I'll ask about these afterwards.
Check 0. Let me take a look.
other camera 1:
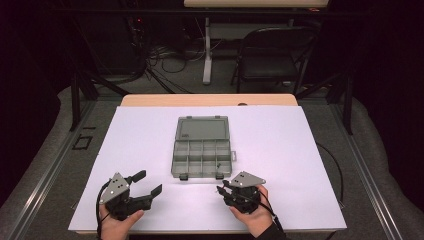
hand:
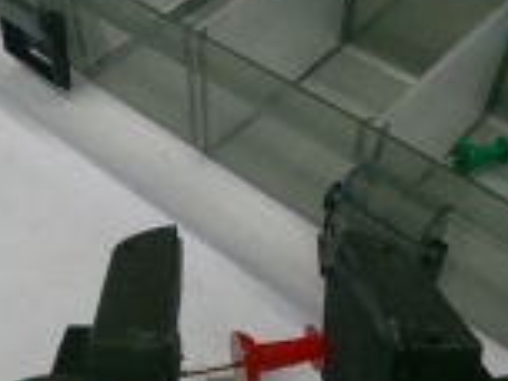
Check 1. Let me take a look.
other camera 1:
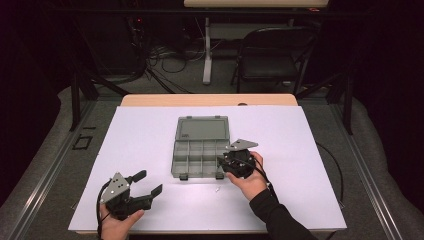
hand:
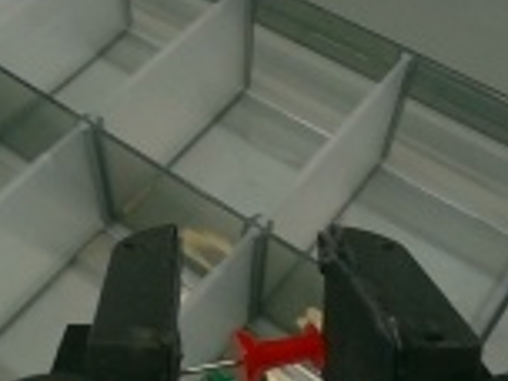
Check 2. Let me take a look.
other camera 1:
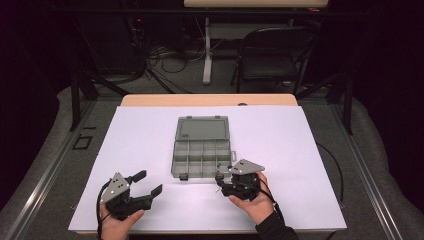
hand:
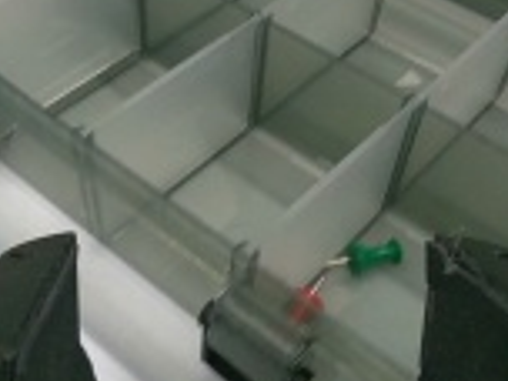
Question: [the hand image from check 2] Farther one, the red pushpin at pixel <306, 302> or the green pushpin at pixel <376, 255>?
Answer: green pushpin

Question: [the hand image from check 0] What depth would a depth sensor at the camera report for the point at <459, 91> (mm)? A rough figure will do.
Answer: 178

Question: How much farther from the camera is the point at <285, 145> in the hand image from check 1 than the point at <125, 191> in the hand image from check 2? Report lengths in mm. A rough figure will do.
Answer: 57

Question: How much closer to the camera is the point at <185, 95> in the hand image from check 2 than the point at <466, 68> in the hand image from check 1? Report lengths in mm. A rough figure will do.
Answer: 52

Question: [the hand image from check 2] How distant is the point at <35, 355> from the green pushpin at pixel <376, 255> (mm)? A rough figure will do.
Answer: 128

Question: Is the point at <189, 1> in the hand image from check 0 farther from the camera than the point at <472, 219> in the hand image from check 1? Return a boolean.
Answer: true

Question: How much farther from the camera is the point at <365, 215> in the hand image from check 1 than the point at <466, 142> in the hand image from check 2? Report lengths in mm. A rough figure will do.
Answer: 28

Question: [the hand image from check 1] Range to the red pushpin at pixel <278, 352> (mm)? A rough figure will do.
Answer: 167

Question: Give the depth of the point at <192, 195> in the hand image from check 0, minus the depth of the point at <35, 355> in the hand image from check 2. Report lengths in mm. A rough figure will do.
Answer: 117

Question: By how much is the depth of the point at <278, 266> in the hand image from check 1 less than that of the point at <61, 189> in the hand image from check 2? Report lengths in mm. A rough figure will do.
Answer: 31

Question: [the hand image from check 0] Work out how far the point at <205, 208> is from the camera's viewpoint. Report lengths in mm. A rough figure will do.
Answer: 187

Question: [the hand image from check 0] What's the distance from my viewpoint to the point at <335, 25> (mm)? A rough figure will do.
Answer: 217

